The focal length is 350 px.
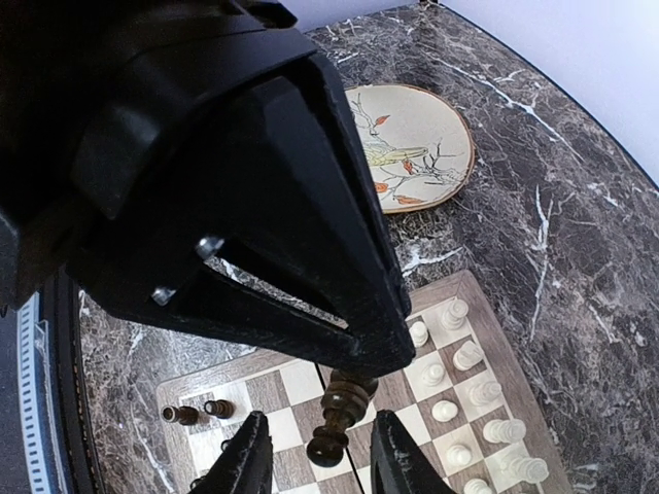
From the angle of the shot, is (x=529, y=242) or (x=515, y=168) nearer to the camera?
(x=529, y=242)

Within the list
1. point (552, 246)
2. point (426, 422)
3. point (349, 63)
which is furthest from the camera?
point (349, 63)

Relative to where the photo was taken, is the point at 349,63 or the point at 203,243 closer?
the point at 203,243

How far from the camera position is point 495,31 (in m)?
0.493

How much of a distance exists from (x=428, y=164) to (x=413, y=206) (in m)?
0.071

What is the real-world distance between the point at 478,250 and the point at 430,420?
0.162 meters

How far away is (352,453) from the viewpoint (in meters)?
0.223

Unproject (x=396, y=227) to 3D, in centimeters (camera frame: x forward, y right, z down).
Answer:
(33.4, 7.4, -1.9)

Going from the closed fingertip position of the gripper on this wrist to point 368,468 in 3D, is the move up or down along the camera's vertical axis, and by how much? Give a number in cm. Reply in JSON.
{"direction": "down", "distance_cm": 10.4}

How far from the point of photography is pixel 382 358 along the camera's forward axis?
0.089m

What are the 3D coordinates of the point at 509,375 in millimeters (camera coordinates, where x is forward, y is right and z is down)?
(229, 143, 96)

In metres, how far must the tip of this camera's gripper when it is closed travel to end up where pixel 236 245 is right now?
0.058

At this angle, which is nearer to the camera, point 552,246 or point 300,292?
point 300,292

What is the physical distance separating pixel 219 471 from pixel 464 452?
0.204 meters

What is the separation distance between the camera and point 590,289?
26.6 centimetres

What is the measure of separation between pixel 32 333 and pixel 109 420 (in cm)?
18.1

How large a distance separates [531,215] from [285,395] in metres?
0.288

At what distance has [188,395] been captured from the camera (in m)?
0.262

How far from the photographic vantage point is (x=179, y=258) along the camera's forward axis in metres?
0.065

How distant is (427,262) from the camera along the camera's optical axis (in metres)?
0.311

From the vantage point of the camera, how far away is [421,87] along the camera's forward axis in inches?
15.25

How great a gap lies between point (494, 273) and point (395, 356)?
248 millimetres

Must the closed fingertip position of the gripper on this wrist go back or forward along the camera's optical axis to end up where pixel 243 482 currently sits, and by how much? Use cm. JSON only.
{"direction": "back", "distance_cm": 3.0}

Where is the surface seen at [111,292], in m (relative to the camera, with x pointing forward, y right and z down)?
(0.070, -0.047, 0.010)

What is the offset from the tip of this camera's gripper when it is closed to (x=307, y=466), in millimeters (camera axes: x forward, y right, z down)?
(129, -10, 106)

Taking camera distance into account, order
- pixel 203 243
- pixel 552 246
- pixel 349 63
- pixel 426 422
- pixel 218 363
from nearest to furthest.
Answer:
pixel 203 243 < pixel 426 422 < pixel 218 363 < pixel 552 246 < pixel 349 63

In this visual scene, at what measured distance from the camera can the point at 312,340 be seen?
0.288ft
